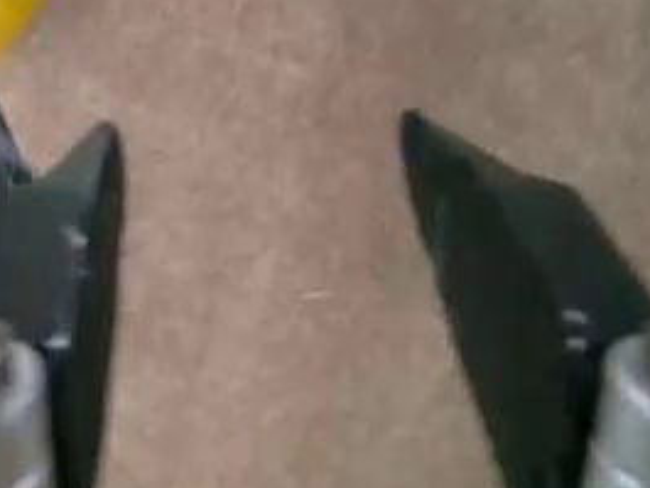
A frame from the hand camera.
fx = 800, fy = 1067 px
The camera is separated from pixel (x=629, y=13) by 44.3 cm.
The distance from the camera to pixel (x=293, y=425) is 44.5 cm.
Pixel (x=275, y=234) is at a depth of 46.3 cm.
The estimated depth of pixel (x=285, y=207) from the camera is 46.4 cm.
The camera is separated from pixel (x=428, y=337) by 43.8 cm.
From the look of it, pixel (x=607, y=141) is 43.6 cm from the camera.
As the crow flies, pixel (x=607, y=141) to pixel (x=275, y=234) is 17.7 cm.
